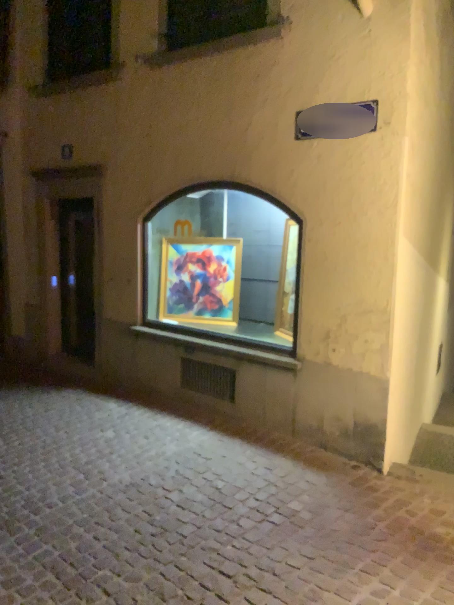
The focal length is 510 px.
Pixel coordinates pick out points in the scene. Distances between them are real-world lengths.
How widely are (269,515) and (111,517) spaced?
949 mm

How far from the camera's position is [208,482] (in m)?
3.45

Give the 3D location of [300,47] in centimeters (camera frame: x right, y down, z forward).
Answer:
(57, -189, 388)

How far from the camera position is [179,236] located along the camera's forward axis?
4910 mm

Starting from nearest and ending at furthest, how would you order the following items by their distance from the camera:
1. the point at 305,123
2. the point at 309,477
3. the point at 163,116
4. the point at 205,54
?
the point at 309,477 < the point at 305,123 < the point at 205,54 < the point at 163,116

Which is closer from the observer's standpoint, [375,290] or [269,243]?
[375,290]

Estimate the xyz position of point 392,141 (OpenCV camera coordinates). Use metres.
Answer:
(1.12, -1.04, 3.43)

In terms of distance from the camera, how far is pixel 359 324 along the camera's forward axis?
3.74 meters

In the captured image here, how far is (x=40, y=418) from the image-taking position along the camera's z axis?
15.2ft

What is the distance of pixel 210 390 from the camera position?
4742 millimetres

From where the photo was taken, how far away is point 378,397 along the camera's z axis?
3.67 m

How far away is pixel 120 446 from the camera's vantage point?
4.03 m

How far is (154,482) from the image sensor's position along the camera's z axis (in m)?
3.45

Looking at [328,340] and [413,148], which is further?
[413,148]

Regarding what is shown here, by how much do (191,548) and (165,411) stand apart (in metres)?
2.27

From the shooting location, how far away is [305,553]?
2695 millimetres

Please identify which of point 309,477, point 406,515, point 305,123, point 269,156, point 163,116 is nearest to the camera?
point 406,515

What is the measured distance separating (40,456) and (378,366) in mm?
2611

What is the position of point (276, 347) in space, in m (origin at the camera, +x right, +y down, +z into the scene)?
(0.42, 0.43, 4.26)

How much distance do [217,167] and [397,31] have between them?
1.76m

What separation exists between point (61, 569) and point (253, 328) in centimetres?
277

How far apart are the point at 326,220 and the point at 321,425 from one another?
63.2 inches

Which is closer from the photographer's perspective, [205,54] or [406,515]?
[406,515]
